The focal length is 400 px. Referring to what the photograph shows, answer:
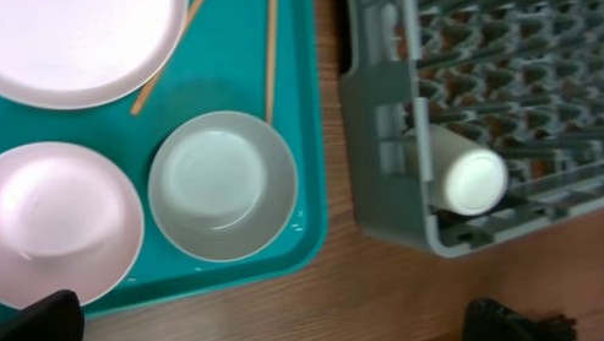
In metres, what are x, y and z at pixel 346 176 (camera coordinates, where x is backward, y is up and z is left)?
(-0.413, -0.006, -0.044)

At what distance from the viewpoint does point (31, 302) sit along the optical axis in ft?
0.91

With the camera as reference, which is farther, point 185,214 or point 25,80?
point 185,214

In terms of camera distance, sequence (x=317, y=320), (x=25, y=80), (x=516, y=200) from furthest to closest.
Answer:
(x=516, y=200) > (x=317, y=320) > (x=25, y=80)

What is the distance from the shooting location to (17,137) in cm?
28.9

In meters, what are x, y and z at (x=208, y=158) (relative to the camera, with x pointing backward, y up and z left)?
(-0.346, 0.010, 0.082)

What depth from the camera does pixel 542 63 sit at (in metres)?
0.48

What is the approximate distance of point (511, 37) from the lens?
0.46 meters

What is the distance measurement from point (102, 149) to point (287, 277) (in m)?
0.21

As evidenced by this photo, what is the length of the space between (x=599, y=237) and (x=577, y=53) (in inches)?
10.45

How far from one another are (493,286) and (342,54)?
0.34 m

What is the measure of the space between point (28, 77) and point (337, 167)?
10.99 inches

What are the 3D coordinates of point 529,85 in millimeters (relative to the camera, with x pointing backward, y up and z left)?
(-475, 98, -261)

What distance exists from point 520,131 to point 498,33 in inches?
4.53

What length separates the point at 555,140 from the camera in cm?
49.6

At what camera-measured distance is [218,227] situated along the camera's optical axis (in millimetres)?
353

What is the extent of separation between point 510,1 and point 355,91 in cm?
22.1

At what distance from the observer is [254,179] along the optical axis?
1.188ft

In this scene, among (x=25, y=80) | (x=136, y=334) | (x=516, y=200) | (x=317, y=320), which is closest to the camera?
(x=25, y=80)

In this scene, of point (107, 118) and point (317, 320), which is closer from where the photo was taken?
point (107, 118)

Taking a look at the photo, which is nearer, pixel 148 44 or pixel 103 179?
pixel 103 179

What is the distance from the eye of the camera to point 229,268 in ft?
1.20

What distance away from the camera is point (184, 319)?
1.172 ft
